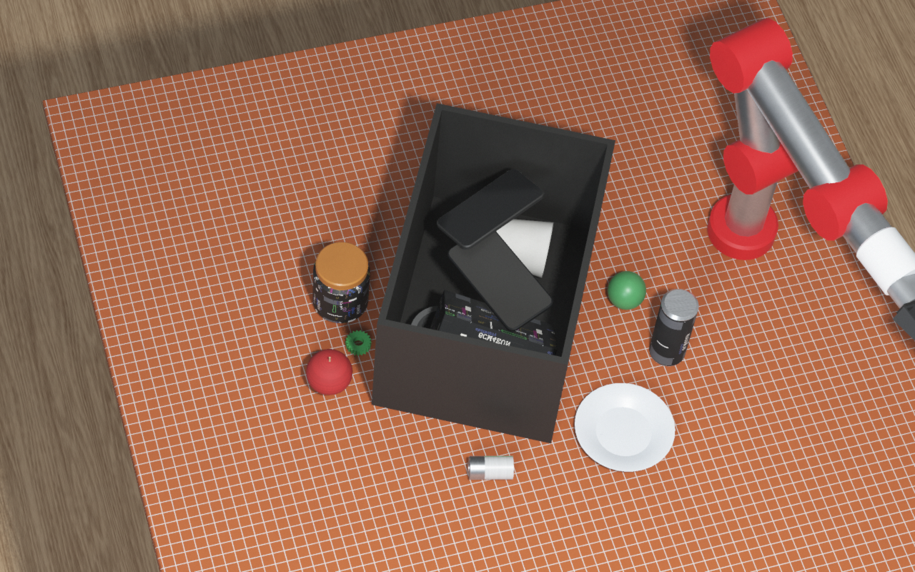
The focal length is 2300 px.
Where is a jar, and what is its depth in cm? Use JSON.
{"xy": [341, 282], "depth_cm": 324.1}
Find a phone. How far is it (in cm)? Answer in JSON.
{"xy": [490, 209], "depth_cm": 325.8}
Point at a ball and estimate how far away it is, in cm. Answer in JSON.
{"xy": [626, 290], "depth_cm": 332.7}
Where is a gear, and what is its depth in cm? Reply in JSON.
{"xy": [358, 348], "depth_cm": 329.3}
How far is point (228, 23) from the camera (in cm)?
473.3
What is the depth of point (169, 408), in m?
3.233
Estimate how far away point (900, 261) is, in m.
3.081
